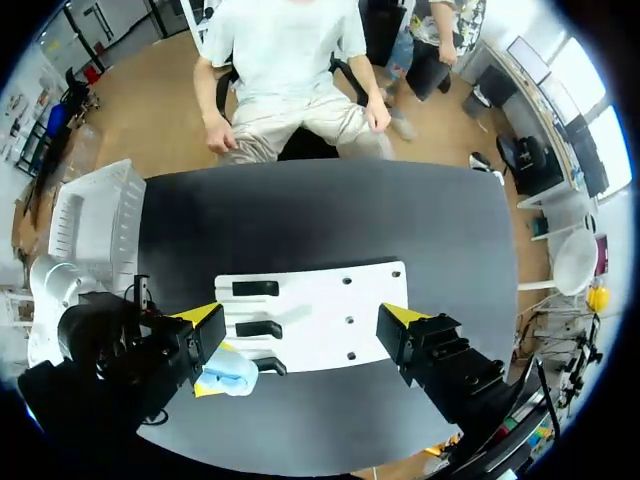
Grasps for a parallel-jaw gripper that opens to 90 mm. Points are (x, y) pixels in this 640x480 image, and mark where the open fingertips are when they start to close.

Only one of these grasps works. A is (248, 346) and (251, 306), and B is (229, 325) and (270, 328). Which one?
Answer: A

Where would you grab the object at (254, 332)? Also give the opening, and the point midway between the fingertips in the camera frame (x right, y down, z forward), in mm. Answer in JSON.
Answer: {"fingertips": [[259, 313], [260, 340]], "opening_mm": 42, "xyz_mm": [-70, 134, 279]}

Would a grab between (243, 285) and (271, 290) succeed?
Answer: No

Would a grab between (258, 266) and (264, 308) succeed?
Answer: Yes

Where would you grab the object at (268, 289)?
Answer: [[257, 274], [257, 302]]

